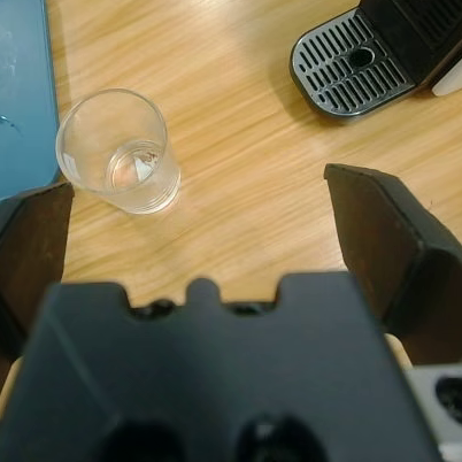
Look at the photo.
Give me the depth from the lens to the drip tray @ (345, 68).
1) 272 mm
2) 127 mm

1

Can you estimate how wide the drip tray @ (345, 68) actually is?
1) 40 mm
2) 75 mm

2

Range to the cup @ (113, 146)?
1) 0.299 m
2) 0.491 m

1

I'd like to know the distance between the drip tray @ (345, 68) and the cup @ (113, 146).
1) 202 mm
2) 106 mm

1

